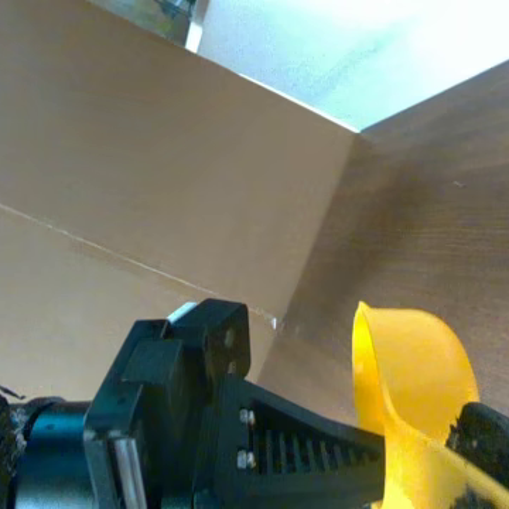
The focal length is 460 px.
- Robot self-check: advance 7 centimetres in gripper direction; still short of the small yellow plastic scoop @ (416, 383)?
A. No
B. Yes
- A
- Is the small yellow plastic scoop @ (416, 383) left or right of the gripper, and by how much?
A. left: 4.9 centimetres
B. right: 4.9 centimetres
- B
